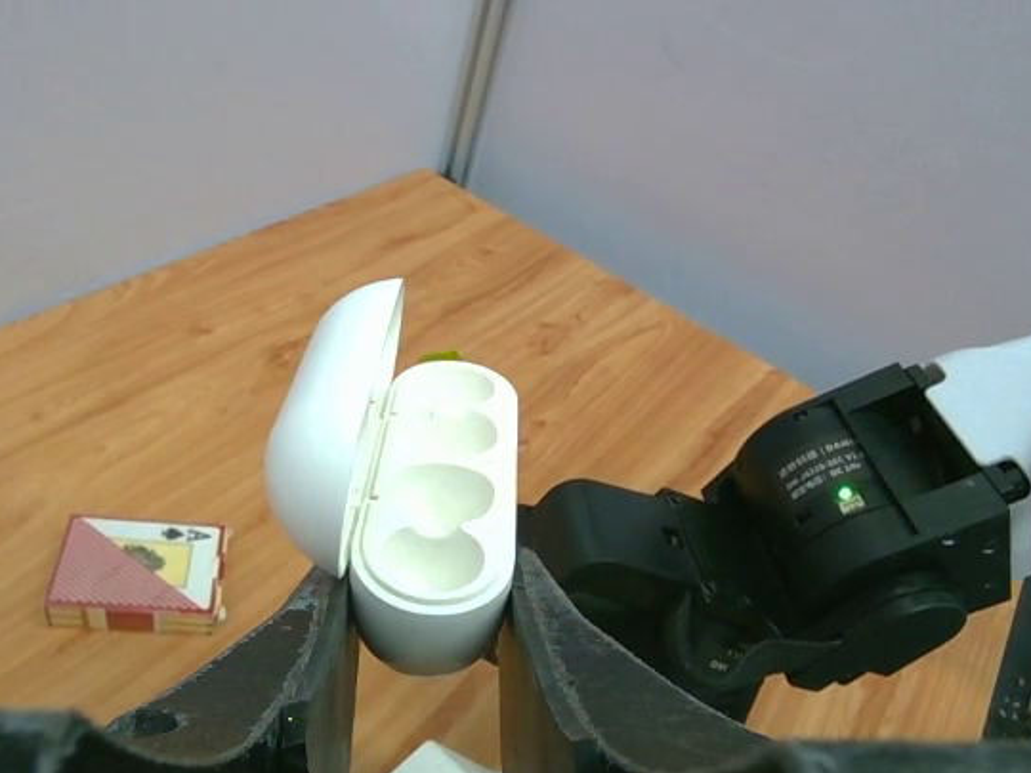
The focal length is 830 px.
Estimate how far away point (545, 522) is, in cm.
26.7
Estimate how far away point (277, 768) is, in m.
0.069
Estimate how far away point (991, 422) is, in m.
0.247
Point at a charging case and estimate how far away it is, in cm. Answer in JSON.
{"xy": [388, 472], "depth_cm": 12.5}
